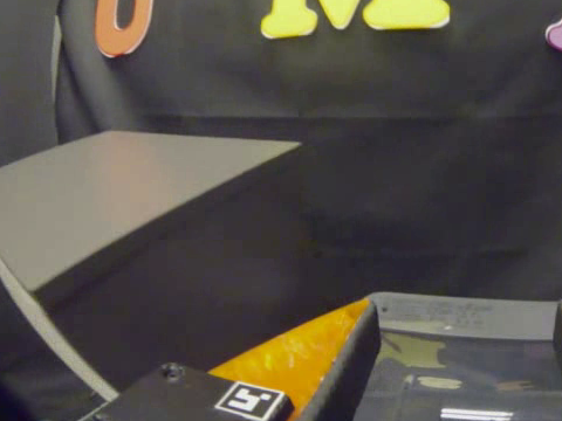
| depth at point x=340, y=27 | 598 millimeters |
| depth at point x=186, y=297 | 249 millimeters |
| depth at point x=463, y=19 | 501 millimeters |
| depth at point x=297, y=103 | 702 millimeters |
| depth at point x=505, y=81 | 523 millimeters |
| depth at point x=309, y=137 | 722 millimeters |
